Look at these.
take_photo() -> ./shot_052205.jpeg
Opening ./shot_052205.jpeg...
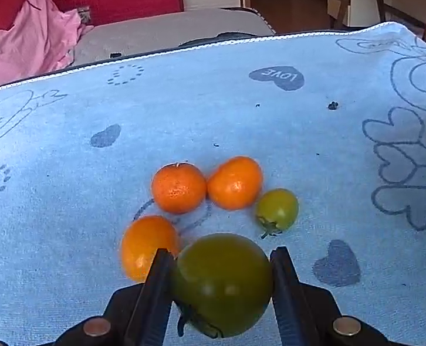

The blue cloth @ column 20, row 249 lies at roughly nine inches from the camera.
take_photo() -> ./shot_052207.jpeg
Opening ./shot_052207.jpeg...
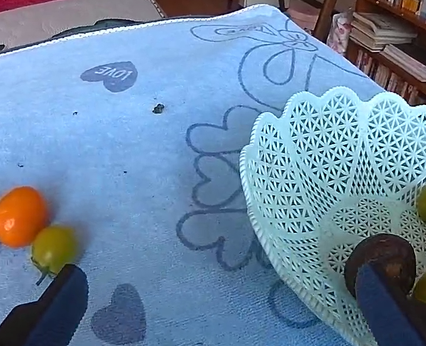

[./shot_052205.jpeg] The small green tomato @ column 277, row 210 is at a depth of nine inches.
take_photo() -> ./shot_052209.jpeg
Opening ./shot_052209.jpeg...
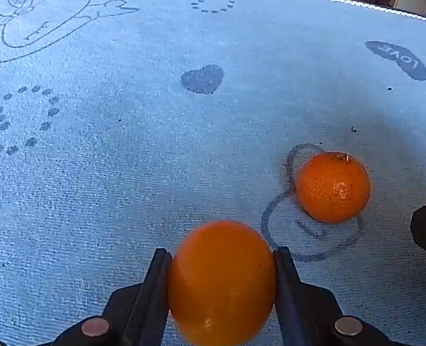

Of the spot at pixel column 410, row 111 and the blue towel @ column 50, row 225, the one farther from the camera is the spot at pixel column 410, row 111.
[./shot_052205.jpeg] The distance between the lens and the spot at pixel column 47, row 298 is eight inches.
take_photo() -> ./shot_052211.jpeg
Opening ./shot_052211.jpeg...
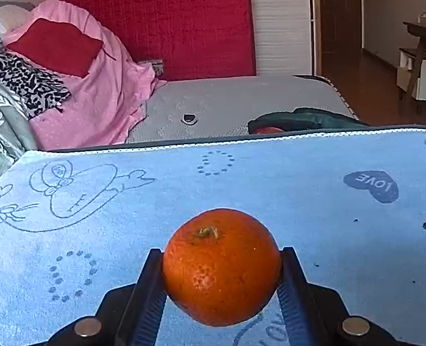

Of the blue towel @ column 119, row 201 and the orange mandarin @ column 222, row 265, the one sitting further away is the blue towel.
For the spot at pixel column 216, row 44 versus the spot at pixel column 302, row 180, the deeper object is the spot at pixel column 216, row 44.
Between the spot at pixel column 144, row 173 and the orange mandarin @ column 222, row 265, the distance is fifteen inches.
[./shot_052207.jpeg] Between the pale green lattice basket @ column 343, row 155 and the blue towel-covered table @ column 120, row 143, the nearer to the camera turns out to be the pale green lattice basket.
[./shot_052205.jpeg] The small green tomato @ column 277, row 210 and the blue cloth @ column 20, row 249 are seven inches apart.
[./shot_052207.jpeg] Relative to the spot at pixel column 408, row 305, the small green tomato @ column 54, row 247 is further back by four inches.
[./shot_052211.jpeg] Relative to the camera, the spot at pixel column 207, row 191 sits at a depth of seventeen inches.
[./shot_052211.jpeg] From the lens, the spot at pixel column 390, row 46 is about one hundred fifty inches away.
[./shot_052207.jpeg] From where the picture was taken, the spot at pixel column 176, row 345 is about seven inches away.
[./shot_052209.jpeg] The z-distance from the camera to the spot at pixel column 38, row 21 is twelve inches.
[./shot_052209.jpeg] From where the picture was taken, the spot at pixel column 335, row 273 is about six inches away.
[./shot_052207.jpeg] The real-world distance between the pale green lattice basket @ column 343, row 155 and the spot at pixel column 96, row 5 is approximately seventy-six inches.
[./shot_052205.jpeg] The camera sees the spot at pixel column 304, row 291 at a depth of four inches.
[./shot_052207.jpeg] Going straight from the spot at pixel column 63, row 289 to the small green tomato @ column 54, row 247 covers four inches.
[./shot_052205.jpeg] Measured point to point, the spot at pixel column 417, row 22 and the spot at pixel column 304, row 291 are one hundred three inches apart.
